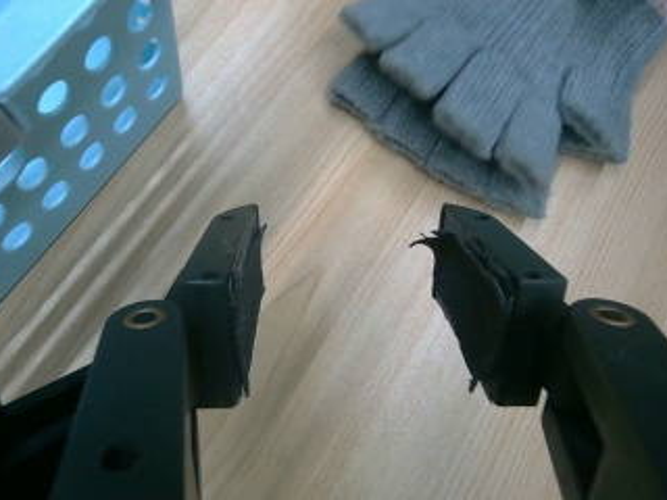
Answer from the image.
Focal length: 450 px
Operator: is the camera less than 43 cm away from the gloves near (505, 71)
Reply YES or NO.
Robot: YES.
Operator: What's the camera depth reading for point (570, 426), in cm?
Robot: 7.2 cm.
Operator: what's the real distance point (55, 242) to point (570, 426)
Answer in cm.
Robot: 14.8 cm.
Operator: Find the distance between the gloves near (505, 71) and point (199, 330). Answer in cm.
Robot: 16.4 cm.
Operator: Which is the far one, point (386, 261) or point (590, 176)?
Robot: Point (590, 176).
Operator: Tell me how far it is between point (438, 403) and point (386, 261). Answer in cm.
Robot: 5.1 cm.
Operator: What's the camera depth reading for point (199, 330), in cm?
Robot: 7.9 cm.
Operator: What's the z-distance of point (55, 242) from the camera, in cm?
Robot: 14.2 cm.
